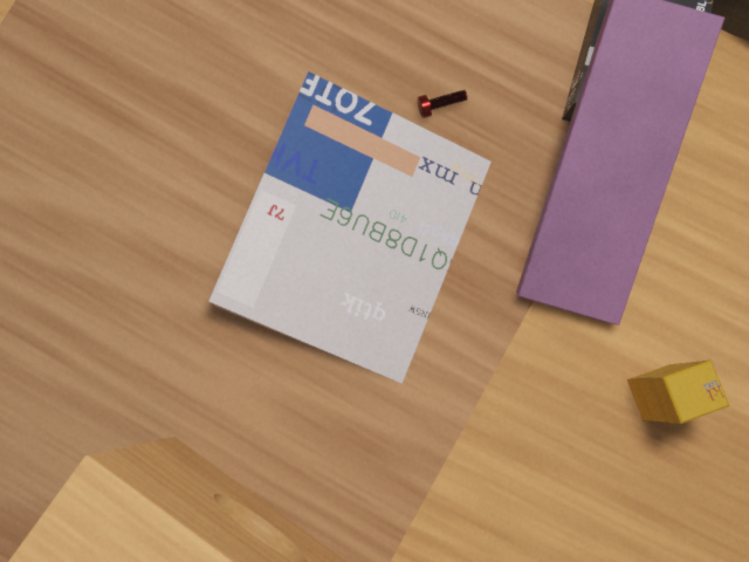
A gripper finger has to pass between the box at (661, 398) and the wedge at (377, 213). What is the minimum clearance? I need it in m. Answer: 0.101
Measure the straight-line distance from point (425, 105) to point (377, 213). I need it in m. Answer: 0.060
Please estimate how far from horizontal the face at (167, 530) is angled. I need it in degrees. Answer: 0
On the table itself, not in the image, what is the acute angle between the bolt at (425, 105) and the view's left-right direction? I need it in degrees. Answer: 16
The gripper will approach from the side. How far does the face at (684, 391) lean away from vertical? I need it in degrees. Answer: 90
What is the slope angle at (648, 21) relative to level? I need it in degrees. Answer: 17
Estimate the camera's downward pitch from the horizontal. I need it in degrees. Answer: 83
